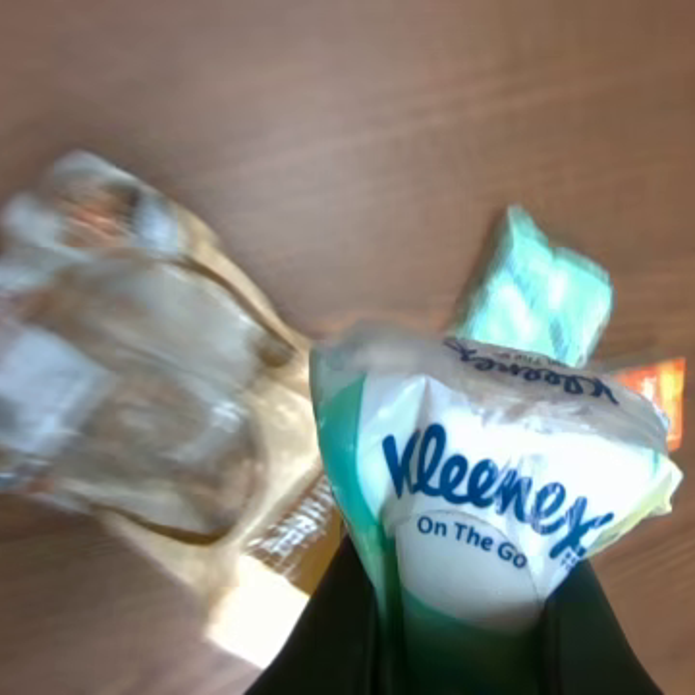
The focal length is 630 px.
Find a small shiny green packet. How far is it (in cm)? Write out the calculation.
Pixel: (537, 305)
Edge pixels: (487, 270), (606, 323)
Size in the image = sqrt((606 - 487)^2 + (323 - 270)^2) = 130 px
Real size ≈ 7.2 cm
Depth = focal length * real size / size in the image = 630 * 7.2 / 130 = 34.9 cm
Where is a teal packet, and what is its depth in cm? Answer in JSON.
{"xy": [499, 466], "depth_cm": 7.0}
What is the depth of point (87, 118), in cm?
27.4
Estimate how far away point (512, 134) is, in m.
0.341
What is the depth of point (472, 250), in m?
0.343
